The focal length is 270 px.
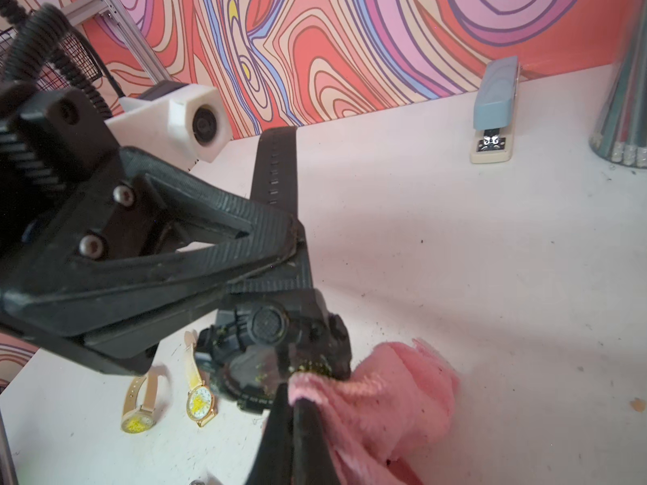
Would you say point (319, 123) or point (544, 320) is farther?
point (319, 123)

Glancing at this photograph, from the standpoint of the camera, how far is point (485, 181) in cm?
32.8

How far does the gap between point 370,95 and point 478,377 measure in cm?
48.3

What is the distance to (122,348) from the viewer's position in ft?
0.307

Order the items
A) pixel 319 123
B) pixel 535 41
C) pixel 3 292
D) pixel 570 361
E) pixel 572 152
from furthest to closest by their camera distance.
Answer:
1. pixel 319 123
2. pixel 535 41
3. pixel 572 152
4. pixel 570 361
5. pixel 3 292

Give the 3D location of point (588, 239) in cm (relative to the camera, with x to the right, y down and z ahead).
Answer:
(21.9, -0.3, 25.2)

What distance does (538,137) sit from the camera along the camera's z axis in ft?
1.113

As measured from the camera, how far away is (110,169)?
92 millimetres

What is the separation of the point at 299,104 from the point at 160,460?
0.620 metres

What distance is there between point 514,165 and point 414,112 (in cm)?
19.9

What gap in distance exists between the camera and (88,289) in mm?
69

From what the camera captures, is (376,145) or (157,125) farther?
(376,145)

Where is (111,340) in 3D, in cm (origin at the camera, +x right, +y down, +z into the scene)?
(-7.4, 3.2, 8.7)

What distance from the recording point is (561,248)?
254 mm

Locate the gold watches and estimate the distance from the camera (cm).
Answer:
(201,399), 27.6 cm

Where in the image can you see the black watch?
(269, 357)

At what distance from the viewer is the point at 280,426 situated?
0.068m

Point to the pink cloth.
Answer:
[383, 403]

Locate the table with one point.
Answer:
[510,273]

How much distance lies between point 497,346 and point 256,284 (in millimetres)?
218

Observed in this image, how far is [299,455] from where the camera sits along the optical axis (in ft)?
0.201
